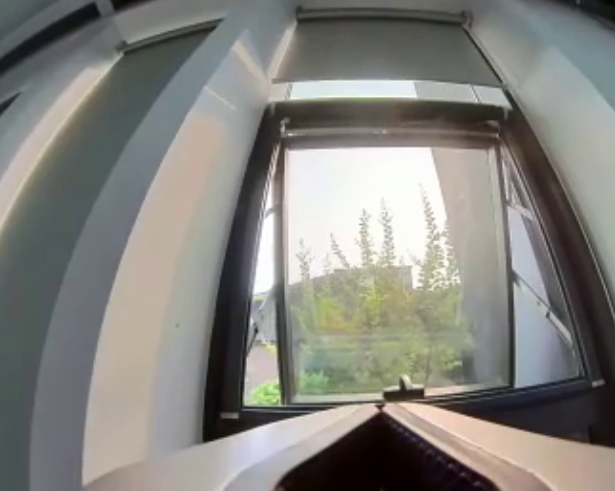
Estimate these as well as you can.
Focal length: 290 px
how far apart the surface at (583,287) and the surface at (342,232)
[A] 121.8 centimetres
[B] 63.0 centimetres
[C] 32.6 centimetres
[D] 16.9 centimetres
[B] 63.0 centimetres
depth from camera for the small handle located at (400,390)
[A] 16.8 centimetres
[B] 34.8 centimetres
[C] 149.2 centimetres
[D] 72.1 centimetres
[D] 72.1 centimetres
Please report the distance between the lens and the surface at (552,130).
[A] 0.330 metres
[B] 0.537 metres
[B] 0.537 metres
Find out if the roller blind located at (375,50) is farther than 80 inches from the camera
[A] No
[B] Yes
[A] No
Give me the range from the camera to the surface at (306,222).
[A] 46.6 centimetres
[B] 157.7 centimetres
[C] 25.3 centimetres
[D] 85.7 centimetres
[D] 85.7 centimetres
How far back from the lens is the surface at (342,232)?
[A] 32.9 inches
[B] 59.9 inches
[A] 32.9 inches
